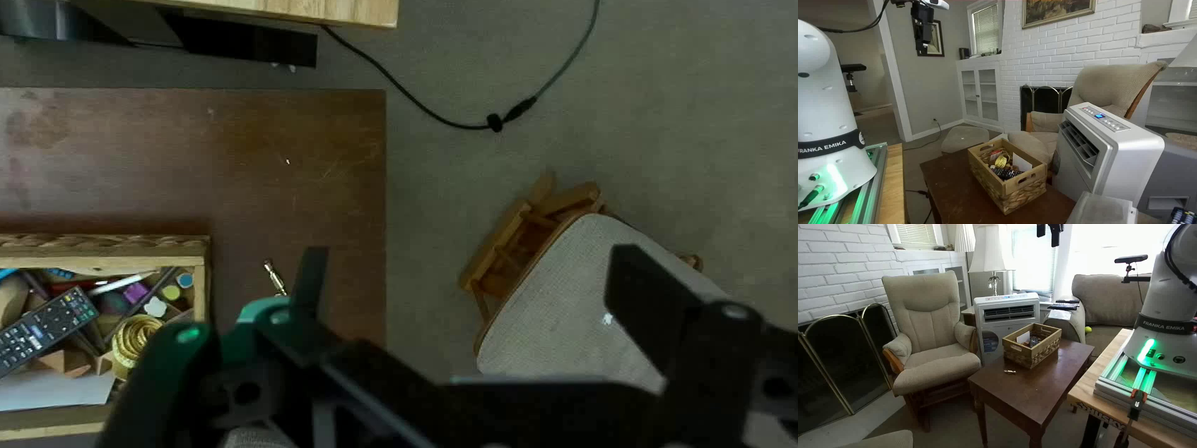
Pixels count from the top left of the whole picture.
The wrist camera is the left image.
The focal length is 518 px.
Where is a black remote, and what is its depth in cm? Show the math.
Position in the image: (35, 331)
Edges: (22, 315), (46, 350)
Size in pixels = sqrt((46 - 22)**2 + (350 - 315)**2) = 42 px
Real size ~ 5.1 cm
Distance = focal length * real size / size in pixels = 518 * 5.1 / 42 = 62.9 cm
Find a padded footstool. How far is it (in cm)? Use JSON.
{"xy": [554, 299], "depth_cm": 102.9}
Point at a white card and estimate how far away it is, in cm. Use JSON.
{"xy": [49, 391], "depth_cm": 61.4}
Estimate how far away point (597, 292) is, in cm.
103.2
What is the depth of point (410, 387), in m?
0.086
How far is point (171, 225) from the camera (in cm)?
65.4
